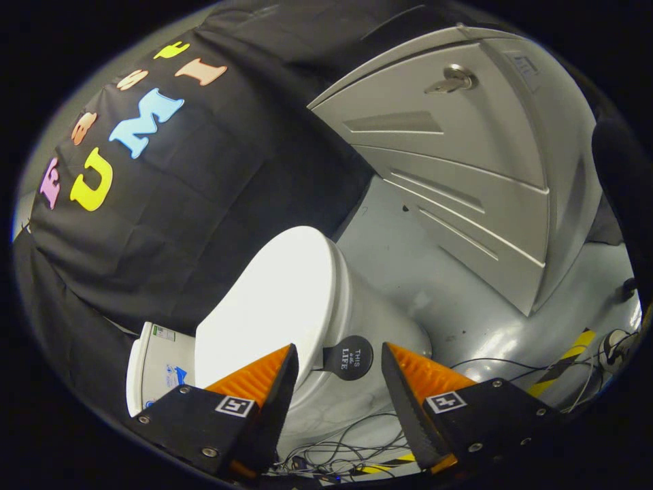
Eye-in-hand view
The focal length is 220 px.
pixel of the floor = x=403, y=258
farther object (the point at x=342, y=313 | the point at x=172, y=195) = the point at x=172, y=195
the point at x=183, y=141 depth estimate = 77 cm
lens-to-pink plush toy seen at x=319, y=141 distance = not in frame
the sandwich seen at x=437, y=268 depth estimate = not visible
